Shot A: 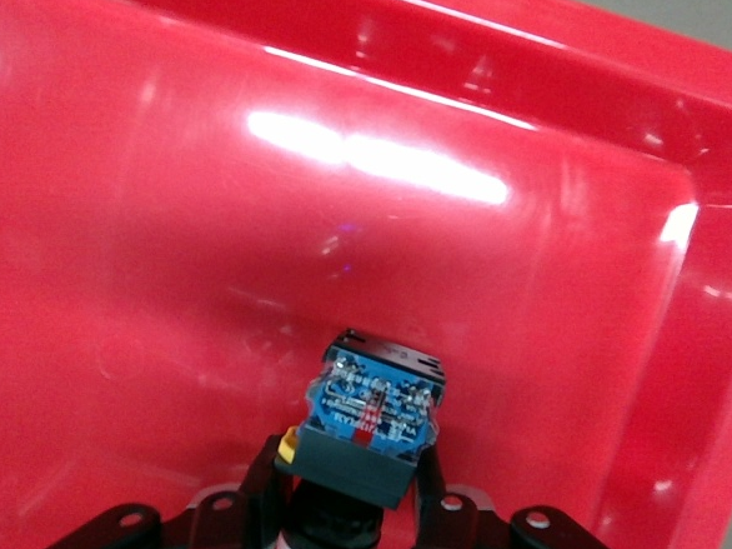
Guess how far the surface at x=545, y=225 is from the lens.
roughly 156 millimetres
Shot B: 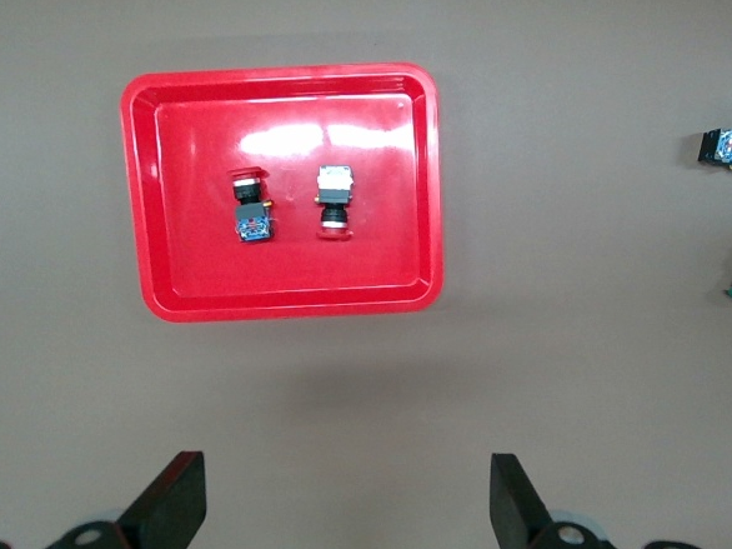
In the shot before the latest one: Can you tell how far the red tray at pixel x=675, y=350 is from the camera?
roughly 156 millimetres
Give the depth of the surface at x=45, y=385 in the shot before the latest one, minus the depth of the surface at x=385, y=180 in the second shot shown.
-384 millimetres
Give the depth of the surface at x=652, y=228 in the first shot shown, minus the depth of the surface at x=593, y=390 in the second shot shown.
-422 millimetres
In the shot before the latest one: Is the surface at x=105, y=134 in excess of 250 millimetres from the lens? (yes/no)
no
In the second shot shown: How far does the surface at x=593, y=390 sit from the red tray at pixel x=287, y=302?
roughly 383 millimetres
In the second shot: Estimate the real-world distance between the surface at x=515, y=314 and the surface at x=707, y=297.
roughly 233 millimetres
